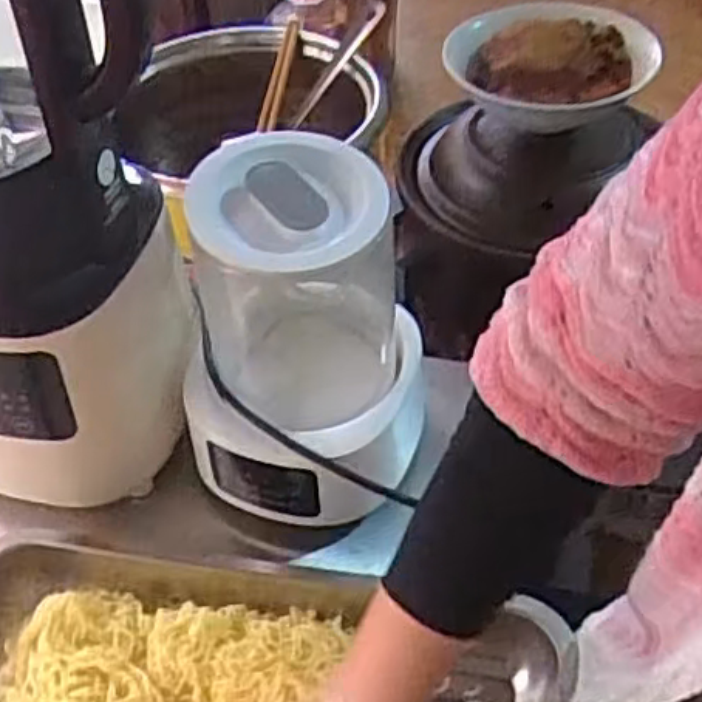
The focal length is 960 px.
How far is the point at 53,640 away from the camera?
603 mm

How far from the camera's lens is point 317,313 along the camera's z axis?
2.325ft

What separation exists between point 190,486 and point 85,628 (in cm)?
15.1

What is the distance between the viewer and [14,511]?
711mm

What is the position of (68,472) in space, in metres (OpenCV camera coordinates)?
(-0.203, 0.087, 0.679)

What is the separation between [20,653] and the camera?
1.984 ft

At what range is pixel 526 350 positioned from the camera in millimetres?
433

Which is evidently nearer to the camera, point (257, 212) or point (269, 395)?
point (257, 212)

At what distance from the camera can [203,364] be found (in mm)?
672

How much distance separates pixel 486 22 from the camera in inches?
33.25

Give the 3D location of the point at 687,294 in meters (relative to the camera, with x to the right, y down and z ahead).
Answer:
(0.118, -0.020, 0.344)

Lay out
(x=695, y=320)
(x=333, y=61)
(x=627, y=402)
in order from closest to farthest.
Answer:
1. (x=695, y=320)
2. (x=627, y=402)
3. (x=333, y=61)

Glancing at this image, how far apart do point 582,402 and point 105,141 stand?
0.335 meters

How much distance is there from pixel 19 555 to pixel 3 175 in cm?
25.9

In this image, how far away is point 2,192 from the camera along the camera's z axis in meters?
0.544

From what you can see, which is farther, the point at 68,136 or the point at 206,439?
the point at 206,439

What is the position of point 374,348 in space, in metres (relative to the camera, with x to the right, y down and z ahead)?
(0.017, -0.002, 0.697)

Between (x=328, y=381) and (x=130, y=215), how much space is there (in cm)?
18.0

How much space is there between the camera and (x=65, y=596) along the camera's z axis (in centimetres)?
62.1

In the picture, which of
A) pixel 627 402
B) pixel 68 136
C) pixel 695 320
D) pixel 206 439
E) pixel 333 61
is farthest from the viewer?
pixel 333 61

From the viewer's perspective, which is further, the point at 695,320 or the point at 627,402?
the point at 627,402

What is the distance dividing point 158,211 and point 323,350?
155 millimetres

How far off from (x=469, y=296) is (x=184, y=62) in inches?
16.26
